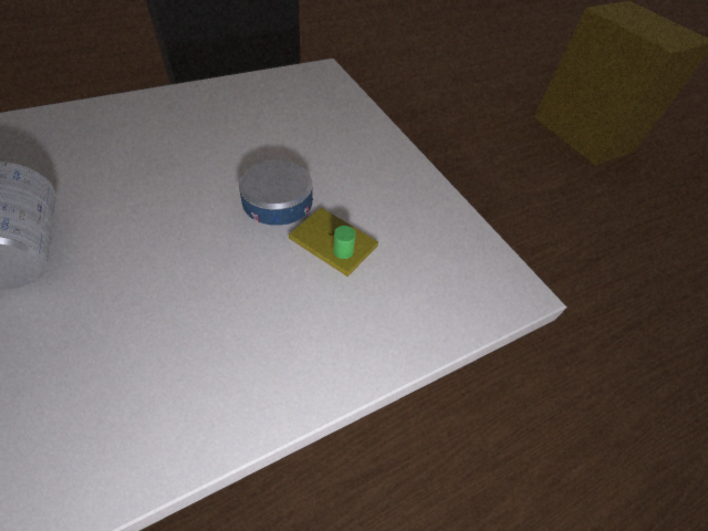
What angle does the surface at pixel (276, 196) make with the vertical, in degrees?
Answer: 90
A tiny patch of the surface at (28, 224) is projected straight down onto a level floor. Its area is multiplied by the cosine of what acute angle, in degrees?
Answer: 60
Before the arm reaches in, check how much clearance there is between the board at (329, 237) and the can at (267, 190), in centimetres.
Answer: 0.7
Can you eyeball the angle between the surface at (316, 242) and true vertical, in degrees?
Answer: 89
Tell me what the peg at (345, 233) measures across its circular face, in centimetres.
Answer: 2.2
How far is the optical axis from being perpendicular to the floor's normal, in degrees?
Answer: 52
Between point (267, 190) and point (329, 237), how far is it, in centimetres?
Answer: 8.8
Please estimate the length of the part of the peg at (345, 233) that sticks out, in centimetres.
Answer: 2.9
